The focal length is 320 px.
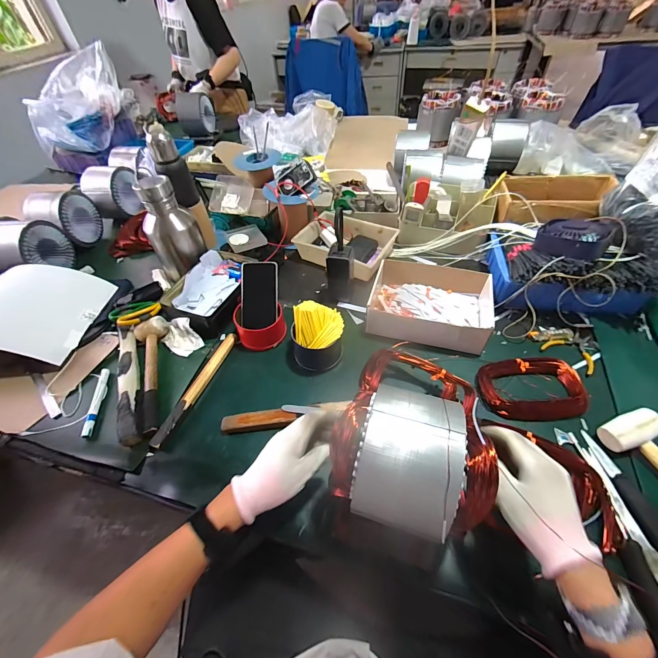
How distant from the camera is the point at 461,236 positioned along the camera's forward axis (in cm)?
81.9

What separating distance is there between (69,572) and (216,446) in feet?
3.65

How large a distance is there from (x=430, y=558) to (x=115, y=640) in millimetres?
353

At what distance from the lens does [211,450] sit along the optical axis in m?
0.54

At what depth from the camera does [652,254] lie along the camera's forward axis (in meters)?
0.63

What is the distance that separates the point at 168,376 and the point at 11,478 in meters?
1.21

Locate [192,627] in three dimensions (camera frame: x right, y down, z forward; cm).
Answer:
(-23.2, 50.8, 53.6)

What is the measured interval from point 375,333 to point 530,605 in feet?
1.52

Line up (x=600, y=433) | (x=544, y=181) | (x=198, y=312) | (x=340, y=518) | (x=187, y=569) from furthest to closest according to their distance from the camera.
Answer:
(x=544, y=181)
(x=198, y=312)
(x=600, y=433)
(x=340, y=518)
(x=187, y=569)

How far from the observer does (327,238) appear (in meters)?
0.92

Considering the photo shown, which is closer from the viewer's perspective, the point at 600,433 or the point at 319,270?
the point at 600,433

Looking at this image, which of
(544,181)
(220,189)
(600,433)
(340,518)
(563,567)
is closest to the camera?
(563,567)

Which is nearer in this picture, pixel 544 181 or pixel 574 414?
pixel 574 414

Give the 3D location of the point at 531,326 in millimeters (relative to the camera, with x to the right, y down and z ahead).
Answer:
(432, -6, 674)

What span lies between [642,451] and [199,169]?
1.46 m

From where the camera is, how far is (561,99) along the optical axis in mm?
1150

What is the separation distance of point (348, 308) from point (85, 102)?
1378 millimetres

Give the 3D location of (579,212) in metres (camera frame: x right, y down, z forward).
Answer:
(0.594, -0.278, 0.750)

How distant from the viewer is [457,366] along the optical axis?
628 millimetres

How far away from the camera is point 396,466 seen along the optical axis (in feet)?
1.05

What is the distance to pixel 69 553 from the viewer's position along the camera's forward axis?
1.10m

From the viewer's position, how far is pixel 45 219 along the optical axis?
85.5 cm

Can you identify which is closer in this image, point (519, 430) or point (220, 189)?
point (519, 430)
